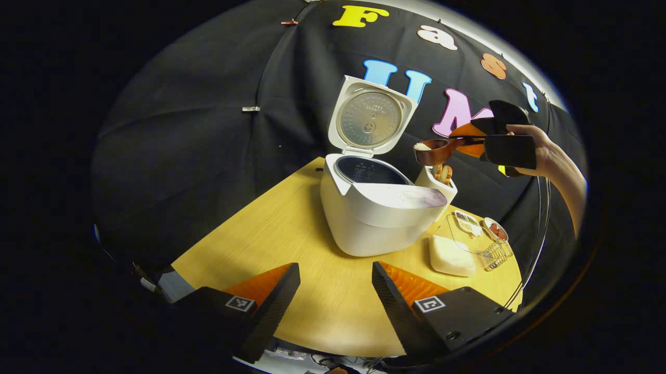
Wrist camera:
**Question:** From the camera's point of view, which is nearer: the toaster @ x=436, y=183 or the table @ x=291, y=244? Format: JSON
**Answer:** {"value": "table"}

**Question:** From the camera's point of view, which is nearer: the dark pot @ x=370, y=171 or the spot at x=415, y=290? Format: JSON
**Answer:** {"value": "spot at x=415, y=290"}

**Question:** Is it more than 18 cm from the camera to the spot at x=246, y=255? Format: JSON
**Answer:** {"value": true}

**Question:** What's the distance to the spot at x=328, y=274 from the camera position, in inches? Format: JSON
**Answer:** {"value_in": 11.8}

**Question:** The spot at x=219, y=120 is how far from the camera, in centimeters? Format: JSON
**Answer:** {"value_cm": 53.4}

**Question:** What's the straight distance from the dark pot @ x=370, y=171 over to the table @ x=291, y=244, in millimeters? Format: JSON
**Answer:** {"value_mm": 338}

